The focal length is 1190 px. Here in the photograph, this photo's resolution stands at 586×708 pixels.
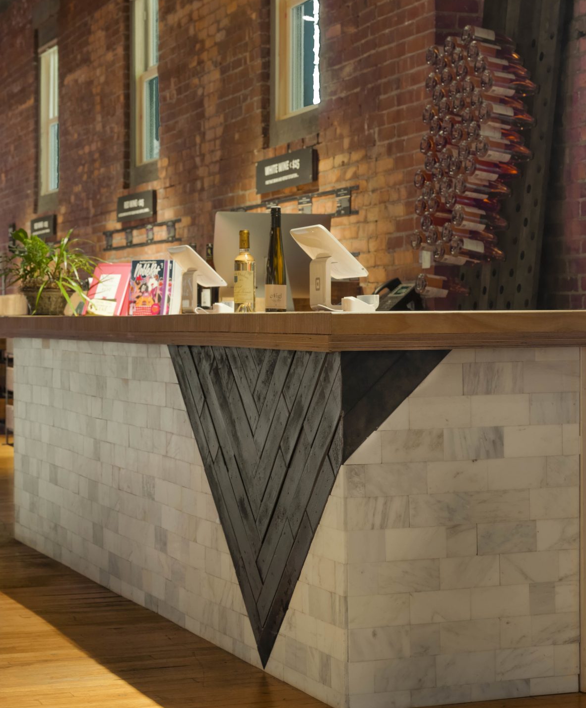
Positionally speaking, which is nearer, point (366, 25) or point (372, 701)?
point (372, 701)

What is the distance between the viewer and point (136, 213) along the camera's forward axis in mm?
9689

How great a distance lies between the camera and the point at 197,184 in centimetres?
867

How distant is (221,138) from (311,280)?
194 inches

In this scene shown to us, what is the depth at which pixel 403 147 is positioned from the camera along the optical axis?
5984 millimetres

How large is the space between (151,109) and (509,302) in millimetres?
5460

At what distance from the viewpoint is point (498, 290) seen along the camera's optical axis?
17.5 feet

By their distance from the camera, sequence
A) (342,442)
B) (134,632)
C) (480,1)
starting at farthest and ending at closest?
(480,1), (134,632), (342,442)

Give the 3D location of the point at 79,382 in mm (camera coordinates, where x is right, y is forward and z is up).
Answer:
(-837, 4656, -112)

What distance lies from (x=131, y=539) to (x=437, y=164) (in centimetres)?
233

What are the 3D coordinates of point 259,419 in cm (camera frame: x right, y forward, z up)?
(-9, 325, -18)

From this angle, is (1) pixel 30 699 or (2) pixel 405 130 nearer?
(1) pixel 30 699

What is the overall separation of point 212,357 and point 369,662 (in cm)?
109

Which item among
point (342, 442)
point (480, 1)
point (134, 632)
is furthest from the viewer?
point (480, 1)

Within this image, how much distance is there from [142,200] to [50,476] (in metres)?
4.87

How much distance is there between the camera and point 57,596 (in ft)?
13.9

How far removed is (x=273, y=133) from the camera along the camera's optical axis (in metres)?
7.57

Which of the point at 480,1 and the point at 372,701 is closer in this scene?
the point at 372,701

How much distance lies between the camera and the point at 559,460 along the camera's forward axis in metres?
3.01

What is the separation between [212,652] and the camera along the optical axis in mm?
3409

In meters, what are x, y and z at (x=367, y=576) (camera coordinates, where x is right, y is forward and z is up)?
(0.18, 2.80, -0.52)

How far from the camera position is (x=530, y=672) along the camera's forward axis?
2.97 metres

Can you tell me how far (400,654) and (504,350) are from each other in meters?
0.78
